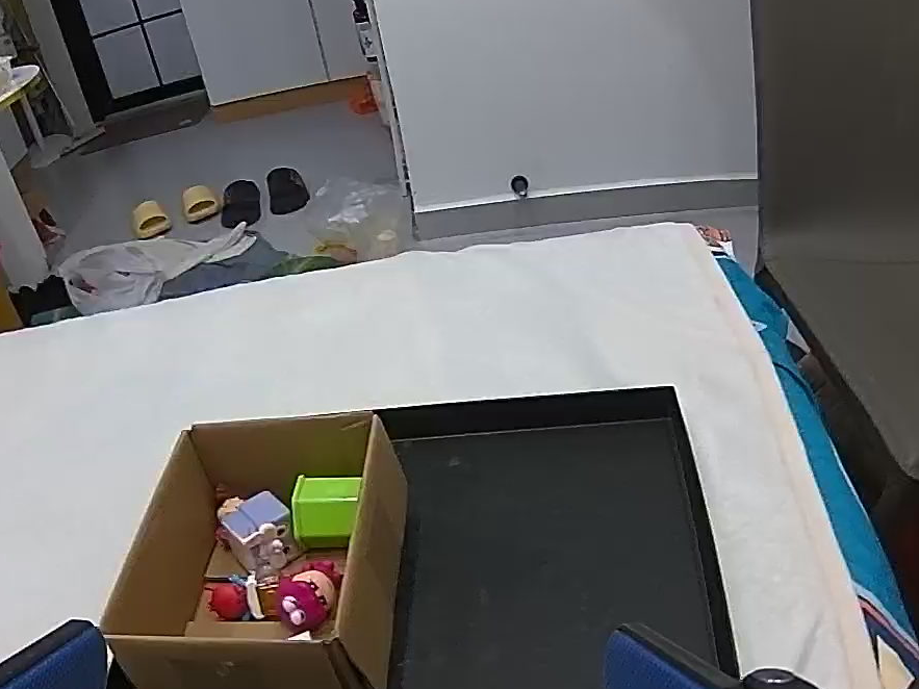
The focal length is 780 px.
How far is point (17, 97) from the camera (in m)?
1.175
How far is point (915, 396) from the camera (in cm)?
58.7
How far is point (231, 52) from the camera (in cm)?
261.5
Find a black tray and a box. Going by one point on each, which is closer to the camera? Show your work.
Black tray: pixel (553, 517), depth ≈ 56.6 cm
Box: pixel (183, 658), depth ≈ 42.4 cm
Comparison: 42.4 < 56.6
Closer to the camera: box
